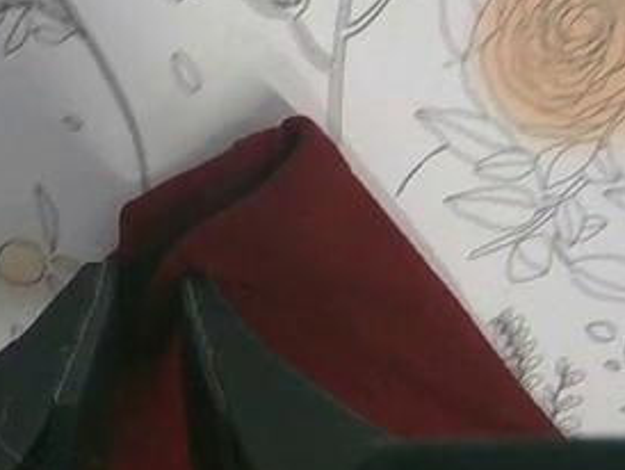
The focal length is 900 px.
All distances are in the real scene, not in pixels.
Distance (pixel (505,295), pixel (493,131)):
3.2 cm
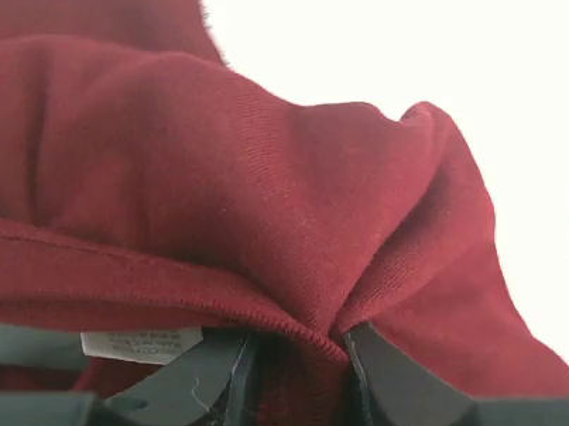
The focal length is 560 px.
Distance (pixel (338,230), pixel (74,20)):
12.4 cm
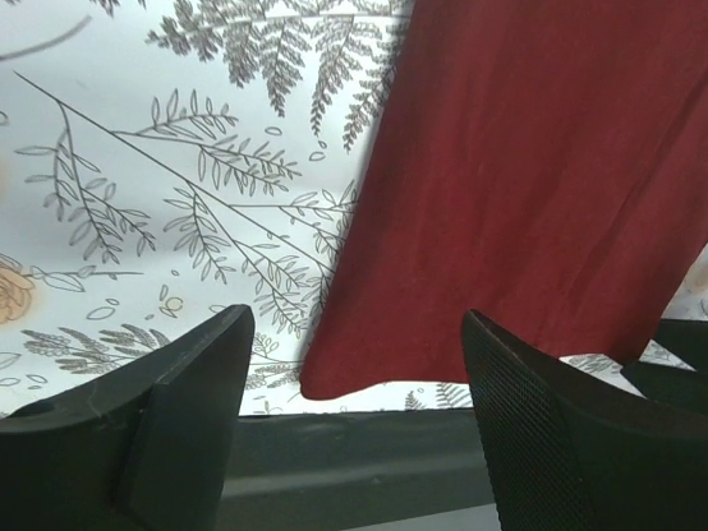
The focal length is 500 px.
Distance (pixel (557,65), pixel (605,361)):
22.3 cm
